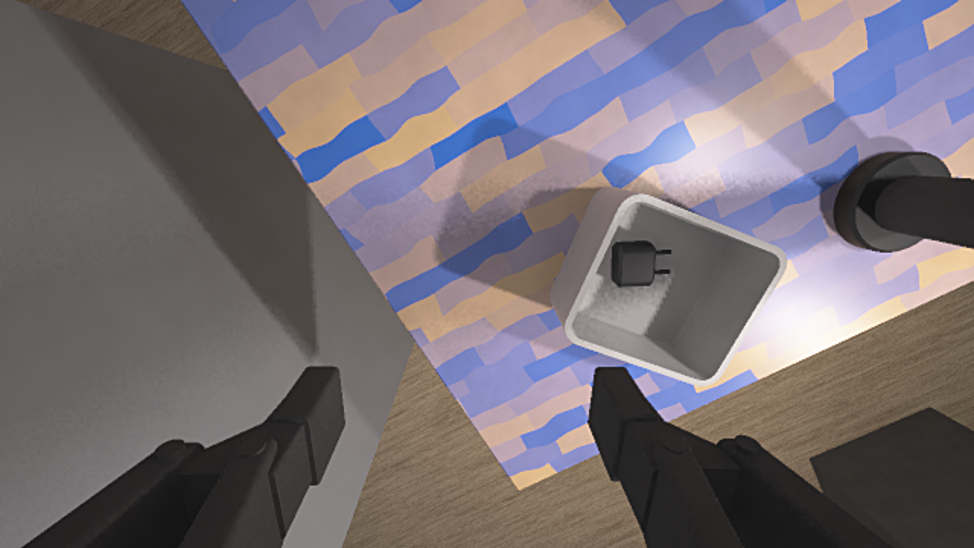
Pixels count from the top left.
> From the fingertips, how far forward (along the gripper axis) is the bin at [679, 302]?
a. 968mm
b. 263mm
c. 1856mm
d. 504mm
b. 263mm
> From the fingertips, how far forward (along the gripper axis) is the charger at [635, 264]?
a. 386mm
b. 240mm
b. 240mm
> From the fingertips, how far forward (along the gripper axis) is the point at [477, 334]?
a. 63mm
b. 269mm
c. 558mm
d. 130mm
b. 269mm
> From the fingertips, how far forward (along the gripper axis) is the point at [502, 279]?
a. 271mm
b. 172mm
a. 271mm
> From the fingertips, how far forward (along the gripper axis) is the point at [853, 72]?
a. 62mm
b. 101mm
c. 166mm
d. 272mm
d. 272mm
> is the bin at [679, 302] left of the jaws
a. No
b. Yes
a. No
